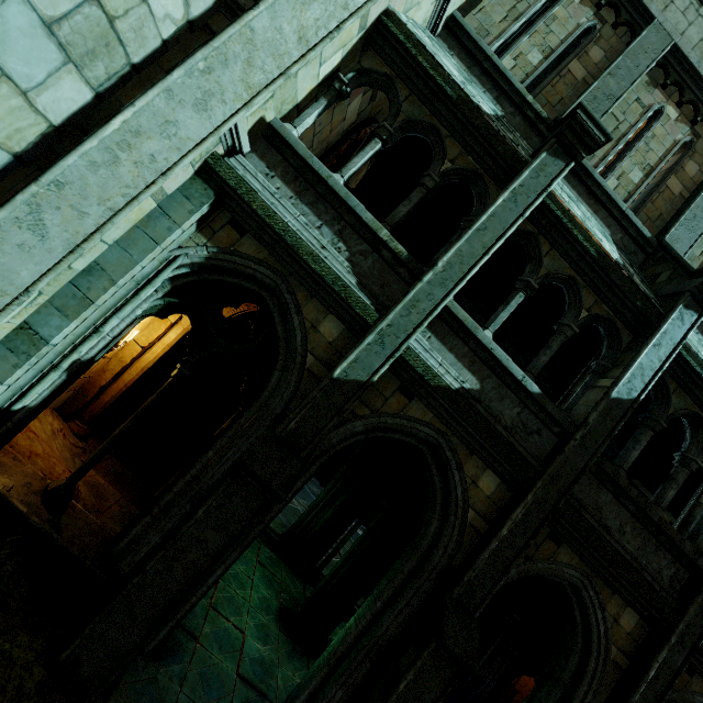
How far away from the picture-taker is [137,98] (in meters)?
2.97

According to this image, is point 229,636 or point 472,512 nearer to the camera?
point 472,512

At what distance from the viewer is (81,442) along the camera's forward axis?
684cm

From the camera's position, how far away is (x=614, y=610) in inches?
212

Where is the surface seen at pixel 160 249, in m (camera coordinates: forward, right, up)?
(4.40, -2.38, 1.27)

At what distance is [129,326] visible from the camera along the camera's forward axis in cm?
466

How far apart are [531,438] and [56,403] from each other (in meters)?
8.16

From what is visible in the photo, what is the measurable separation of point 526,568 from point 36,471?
6939 millimetres

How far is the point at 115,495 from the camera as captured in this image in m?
6.46

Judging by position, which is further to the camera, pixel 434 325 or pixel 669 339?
pixel 669 339

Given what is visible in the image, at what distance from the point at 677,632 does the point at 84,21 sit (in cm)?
983

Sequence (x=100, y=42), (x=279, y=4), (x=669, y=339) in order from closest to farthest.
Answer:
(x=100, y=42)
(x=279, y=4)
(x=669, y=339)

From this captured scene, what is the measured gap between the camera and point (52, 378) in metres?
4.28

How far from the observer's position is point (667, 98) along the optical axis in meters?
7.60

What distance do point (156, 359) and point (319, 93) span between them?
5649 mm

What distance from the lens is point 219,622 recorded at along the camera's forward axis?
594 centimetres

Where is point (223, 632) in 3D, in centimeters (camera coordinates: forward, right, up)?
(585, -213, -467)

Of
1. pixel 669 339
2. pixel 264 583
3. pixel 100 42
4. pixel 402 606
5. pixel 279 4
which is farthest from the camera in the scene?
pixel 264 583

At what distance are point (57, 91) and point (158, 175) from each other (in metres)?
0.83

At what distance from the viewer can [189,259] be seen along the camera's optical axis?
182 inches

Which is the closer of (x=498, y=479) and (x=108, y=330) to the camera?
(x=108, y=330)

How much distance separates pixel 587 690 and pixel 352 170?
856 cm

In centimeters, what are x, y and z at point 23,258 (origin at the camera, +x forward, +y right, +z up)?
(300, -280, 79)
